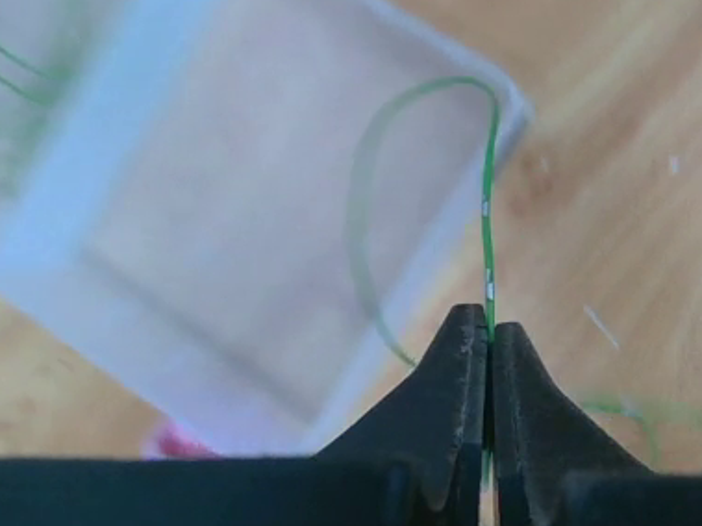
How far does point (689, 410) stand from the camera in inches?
12.03

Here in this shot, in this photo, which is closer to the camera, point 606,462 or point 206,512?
point 206,512

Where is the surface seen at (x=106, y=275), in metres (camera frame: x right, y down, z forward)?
(-0.106, 0.005, 0.381)

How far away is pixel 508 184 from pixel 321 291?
93 millimetres

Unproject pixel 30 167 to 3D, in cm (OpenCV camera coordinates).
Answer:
(-14.0, -4.3, 38.5)

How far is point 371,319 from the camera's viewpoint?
34.6cm

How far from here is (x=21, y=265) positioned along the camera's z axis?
1.150 feet

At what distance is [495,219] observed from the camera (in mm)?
325

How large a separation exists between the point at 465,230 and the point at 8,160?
0.209m

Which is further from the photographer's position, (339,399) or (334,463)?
(339,399)

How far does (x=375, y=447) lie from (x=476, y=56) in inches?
10.32

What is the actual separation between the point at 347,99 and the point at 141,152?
0.096 metres

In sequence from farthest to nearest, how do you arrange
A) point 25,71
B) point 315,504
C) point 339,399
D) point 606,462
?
point 25,71 → point 339,399 → point 606,462 → point 315,504

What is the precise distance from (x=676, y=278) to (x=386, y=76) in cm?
14.5

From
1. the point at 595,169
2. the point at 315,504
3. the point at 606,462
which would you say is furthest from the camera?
the point at 595,169

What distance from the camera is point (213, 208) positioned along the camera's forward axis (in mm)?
364

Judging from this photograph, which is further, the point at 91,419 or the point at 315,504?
the point at 91,419

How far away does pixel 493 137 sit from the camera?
1.054ft

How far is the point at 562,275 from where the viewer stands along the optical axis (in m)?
0.318

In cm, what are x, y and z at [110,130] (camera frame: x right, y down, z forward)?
(-10.1, -5.8, 36.6)

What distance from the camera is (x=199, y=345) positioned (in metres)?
0.368

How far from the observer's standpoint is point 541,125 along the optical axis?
12.41 inches
